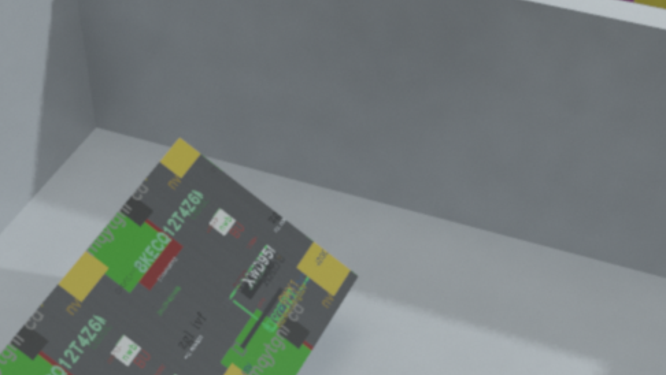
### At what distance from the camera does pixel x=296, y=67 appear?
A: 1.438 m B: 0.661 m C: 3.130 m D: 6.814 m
B

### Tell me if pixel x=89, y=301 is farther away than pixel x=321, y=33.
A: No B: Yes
A

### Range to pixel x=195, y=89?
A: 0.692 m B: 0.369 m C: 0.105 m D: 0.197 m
A

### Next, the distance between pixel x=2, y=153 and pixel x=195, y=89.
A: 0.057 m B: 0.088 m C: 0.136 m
B

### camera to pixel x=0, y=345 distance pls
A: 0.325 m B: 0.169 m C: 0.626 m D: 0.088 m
C

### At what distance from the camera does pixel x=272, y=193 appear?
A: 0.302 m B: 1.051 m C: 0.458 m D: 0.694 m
D

